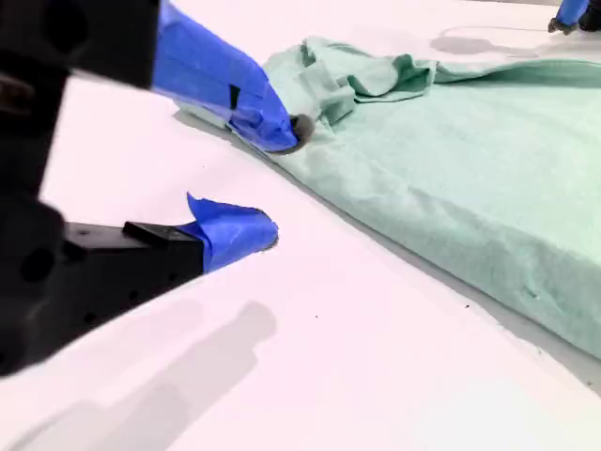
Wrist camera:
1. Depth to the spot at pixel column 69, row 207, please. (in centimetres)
approximately 19.6 centimetres
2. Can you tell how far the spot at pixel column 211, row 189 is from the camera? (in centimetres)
approximately 20.3 centimetres
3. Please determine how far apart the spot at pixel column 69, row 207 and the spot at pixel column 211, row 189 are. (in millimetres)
approximately 66 millimetres
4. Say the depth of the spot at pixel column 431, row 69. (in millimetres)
approximately 265 millimetres
